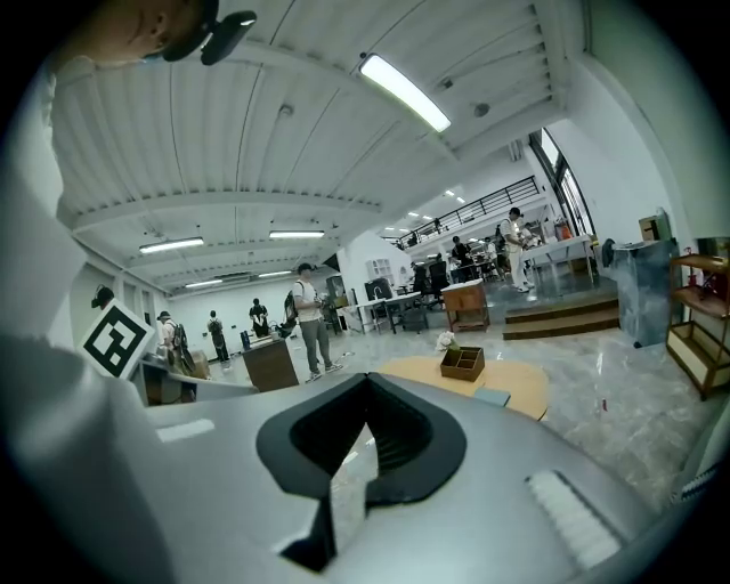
[request] How far away does point column 300, row 193 sit from the point where this was shot, in meters?
[reply] 2.48
[request] I want to know how far point column 220, row 236 is from the camera. [meters]
[reply] 2.82
[request] Is it the case that point column 334, row 173 lies farther from the camera than point column 335, row 250?
[reply] No
[request] For the log: distance between point column 507, row 310 and point column 334, row 173, in meters?
[reply] 3.27
[request] How much further from the camera does point column 355, row 212 appear to be than point column 245, row 189, in meters?
[reply] 1.70
[request] Need depth of point column 507, row 310 from the camera. [meters]
[reply] 2.11
[request] How far apart, point to point, are point column 335, row 250 and point column 300, row 193, in meters?
[reply] 2.75
